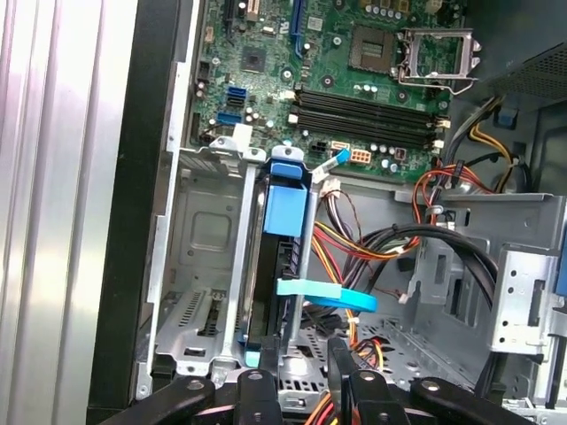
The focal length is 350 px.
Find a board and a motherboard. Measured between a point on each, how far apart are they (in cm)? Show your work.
Board: pixel (252, 57), depth ≈ 32.4 cm
Motherboard: pixel (304, 71), depth ≈ 33.2 cm
Difference in the image plane ≈ 4.9 cm
Depth difference = 33.2 − 32.4 = 0.8 cm
Straight-line distance = √(difference in the image plane² + depth difference²) = √(4.9² + 0.8²) = 5.0 cm
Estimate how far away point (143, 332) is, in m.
0.179
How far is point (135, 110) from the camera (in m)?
0.166
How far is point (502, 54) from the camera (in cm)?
29.4
